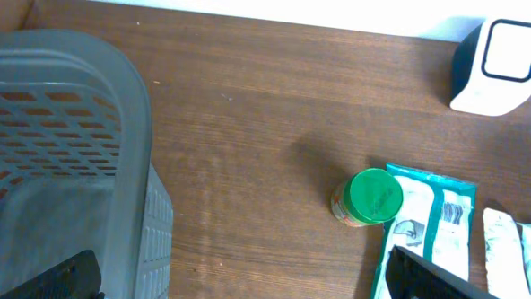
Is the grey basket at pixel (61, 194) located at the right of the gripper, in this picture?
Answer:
Nope
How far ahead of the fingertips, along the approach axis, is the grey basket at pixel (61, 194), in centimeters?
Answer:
~27.9 centimeters
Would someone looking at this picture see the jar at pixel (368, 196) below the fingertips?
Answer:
Nope
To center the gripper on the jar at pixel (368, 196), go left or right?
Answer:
Right
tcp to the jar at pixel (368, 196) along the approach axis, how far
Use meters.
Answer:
~0.230 meters
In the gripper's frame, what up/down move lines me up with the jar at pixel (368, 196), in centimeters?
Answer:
Down: 12.1 centimeters
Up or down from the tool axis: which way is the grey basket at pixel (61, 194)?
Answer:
Down
